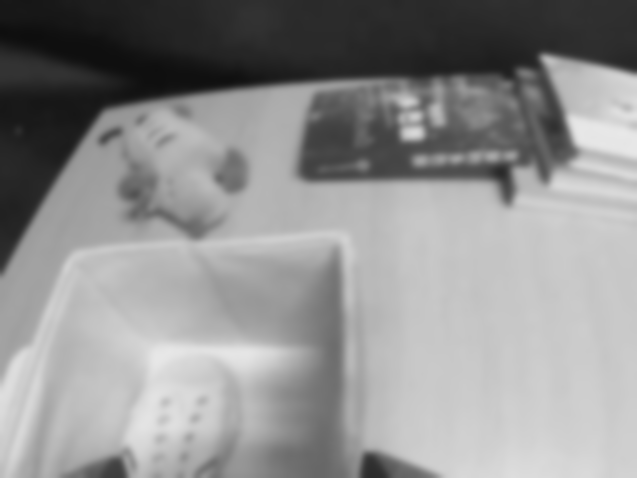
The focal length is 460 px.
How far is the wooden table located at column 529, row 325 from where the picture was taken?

Looks like 398 mm.

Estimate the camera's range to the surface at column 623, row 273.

Around 422 mm.

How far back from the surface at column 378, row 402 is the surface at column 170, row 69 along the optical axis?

Close to 425 mm.

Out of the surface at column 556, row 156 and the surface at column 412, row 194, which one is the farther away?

the surface at column 412, row 194

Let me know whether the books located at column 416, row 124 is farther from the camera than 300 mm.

yep

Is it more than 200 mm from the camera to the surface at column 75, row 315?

yep

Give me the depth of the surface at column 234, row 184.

Roughly 571 mm from the viewpoint.

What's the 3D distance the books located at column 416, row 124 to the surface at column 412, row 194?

Just about 99 mm.

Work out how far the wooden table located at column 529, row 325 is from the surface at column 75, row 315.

About 388 mm apart.

